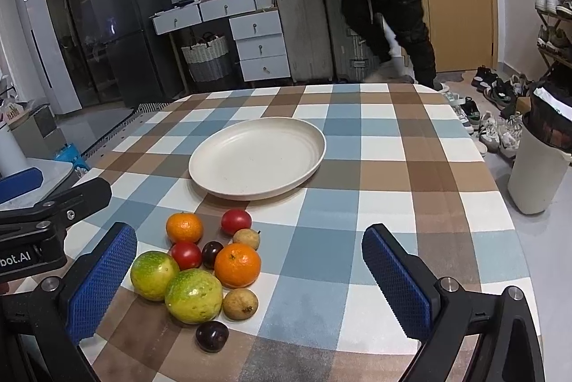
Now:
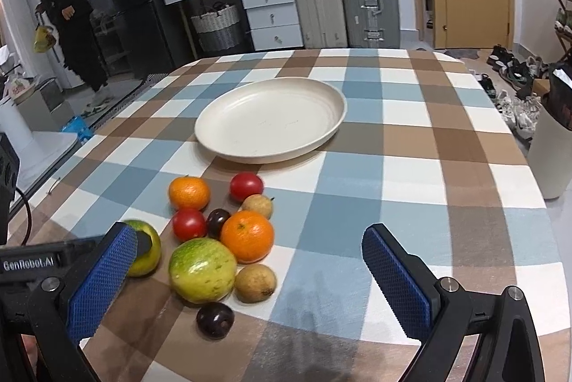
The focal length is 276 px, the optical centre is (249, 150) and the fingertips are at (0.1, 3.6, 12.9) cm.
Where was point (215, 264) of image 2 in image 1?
[200, 292]
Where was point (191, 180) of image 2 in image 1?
[186, 216]
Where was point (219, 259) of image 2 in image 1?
[204, 288]
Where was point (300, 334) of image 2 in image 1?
[284, 346]
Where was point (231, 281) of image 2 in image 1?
[217, 305]
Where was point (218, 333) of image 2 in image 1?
[215, 346]
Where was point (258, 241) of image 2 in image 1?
[247, 269]
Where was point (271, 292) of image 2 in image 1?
[252, 311]
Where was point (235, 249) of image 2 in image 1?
[226, 277]
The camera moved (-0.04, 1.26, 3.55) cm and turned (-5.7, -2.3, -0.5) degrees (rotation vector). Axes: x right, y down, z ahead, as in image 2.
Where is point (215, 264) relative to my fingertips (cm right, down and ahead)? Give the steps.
In image 1: (200, 292)
Lens distortion: too large to triangulate
Depth by eye ≈ 17.1 cm
Right of the camera ≈ -2.3 cm
Down from the camera ≈ 7.6 cm
Offset = (right, down, depth) - fingertips = (-2.3, 7.6, 17.1) - (0.1, 3.6, 12.9) = (-2.4, 4.0, 4.2) cm
Is that point where the fingertips would close? no
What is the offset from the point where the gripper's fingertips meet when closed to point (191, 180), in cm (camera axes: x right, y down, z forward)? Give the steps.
In image 1: (186, 216)
Lens distortion: small
With the camera's turn undone = (186, 216) rotated by (5.7, 2.3, 0.5) degrees = (198, 187)
Shift in x = 198 - 191 = 7 px, too small to triangulate
Depth by eye ≈ 26.0 cm
Right of the camera ≈ -5.6 cm
Down from the camera ≈ 2.9 cm
Offset = (right, down, depth) - fingertips = (-5.6, 2.9, 26.0) - (0.1, 3.6, 12.9) = (-5.7, -0.7, 13.1) cm
Is that point where the fingertips would close? no
